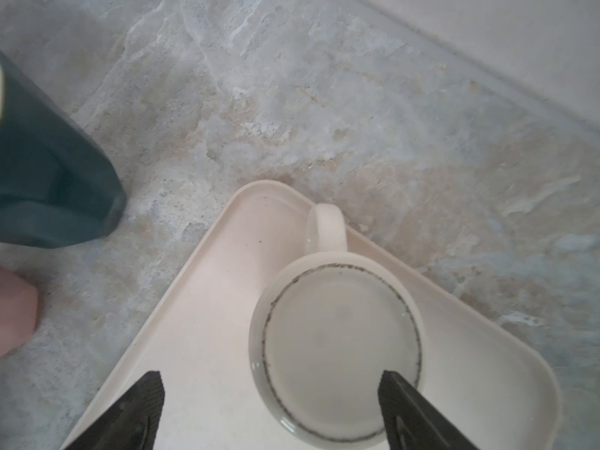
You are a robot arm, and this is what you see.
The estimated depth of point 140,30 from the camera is 23.4 centimetres.
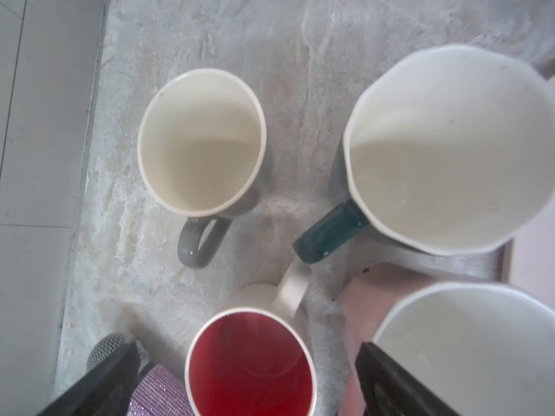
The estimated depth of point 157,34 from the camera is 25.7 centimetres.
